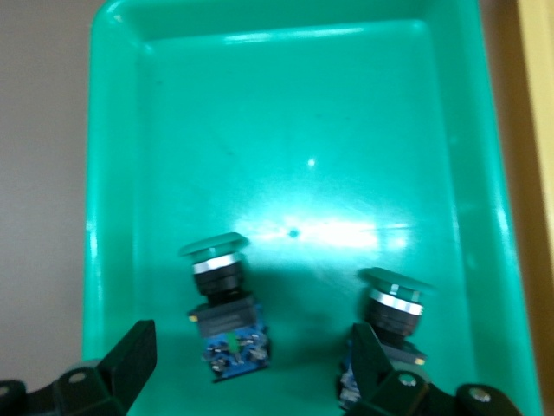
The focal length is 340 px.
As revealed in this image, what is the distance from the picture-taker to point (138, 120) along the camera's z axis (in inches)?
9.18

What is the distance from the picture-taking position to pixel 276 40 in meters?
0.238

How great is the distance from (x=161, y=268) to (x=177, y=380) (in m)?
0.071

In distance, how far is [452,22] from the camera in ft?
0.713

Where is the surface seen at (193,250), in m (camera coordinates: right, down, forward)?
(-0.052, 0.025, 0.204)

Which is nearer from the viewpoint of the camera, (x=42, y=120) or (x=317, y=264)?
(x=317, y=264)

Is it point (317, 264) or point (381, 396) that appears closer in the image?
point (381, 396)

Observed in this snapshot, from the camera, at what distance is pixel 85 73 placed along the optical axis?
24.3 cm

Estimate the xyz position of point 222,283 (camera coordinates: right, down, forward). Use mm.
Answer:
(-32, 42, 188)

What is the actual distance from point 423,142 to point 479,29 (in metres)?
0.075

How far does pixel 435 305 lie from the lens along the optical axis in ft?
0.681

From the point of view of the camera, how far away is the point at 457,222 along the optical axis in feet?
0.700

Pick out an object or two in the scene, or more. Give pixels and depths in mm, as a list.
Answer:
- green tray (286, 121): 229 mm

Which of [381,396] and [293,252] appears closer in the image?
[381,396]

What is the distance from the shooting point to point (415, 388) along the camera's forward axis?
0.101m

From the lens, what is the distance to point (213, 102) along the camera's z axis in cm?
23.4

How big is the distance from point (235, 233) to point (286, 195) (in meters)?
0.041

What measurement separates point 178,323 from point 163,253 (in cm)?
4.6
